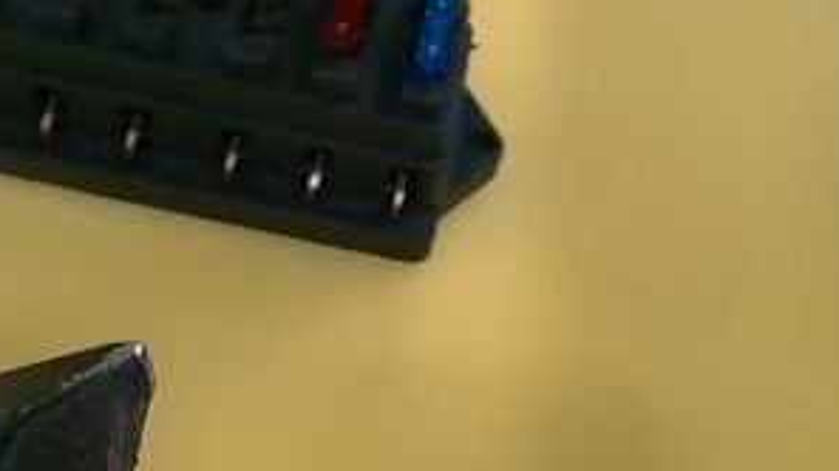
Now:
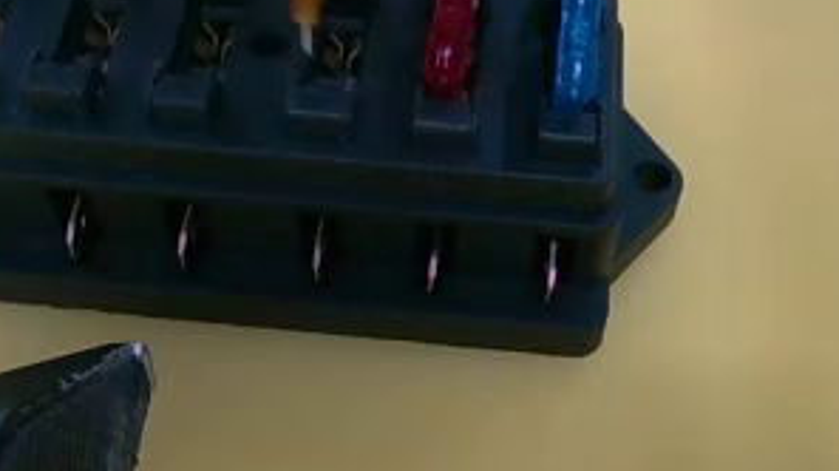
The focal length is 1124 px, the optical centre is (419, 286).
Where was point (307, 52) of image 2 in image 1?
[241, 12]
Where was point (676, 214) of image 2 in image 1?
[498, 172]
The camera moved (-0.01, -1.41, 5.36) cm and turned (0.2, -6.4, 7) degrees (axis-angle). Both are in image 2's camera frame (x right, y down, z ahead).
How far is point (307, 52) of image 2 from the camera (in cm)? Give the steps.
In image 1: (241, 12)
Lens distortion: small
Corrected for the turn = (241, 12) rotated by (-0.2, 6.4, -7) degrees = (337, 35)
Parallax in x = 337 - 307 = 30 px
Pixels from centre = 337 - 419 = -82 px
Depth = (focal length · move right - pixels from centre · move ahead) / parallax = (1124 · (-0.01) - (-82) · 5.36) / 30 = (-11.24 - (-439.52)) / 30 = 428.28 / 30 = 14.3 cm
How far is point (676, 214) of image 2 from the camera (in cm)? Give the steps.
In image 1: (498, 172)
Lens distortion: small
Corrected for the turn = (498, 172) rotated by (-0.2, 6.4, -7) degrees = (611, 158)
Parallax in x = 611 - 676 = -65 px
Pixels from centre = 611 - 419 = 192 px
Depth = (focal length · move right - pixels from centre · move ahead) / parallax = (1124 · (-0.01) - 192 · 5.36) / (-65) = (-11.24 - 1029.12) / (-65) = -1040.36 / (-65) = 16.0 cm
